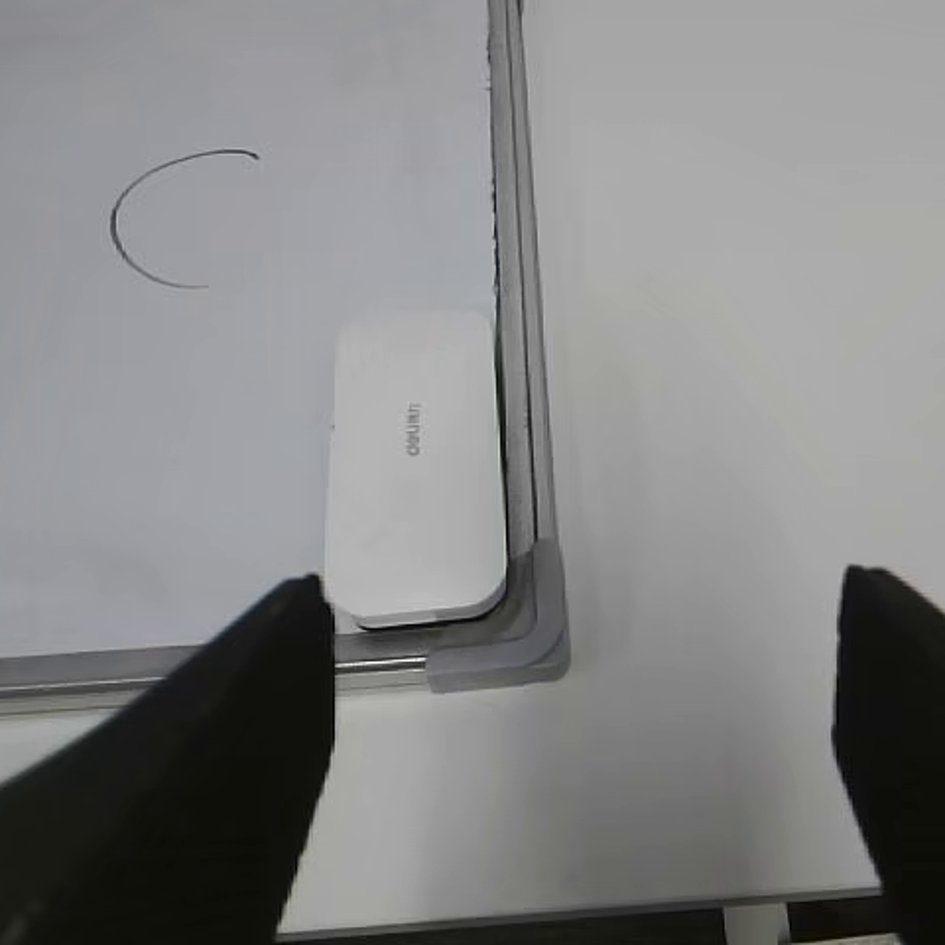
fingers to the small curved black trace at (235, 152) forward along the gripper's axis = 397 millimeters
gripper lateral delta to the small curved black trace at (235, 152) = Left by 162 millimeters
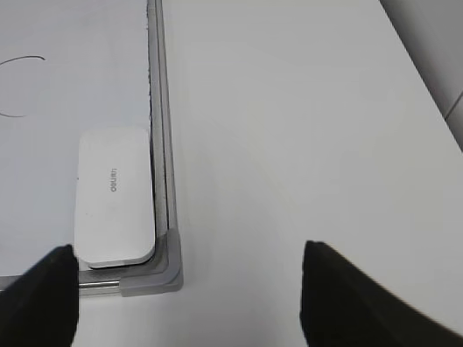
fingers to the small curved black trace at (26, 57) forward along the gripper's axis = 397 millimeters
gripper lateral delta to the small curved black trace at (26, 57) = Left by 171 millimeters
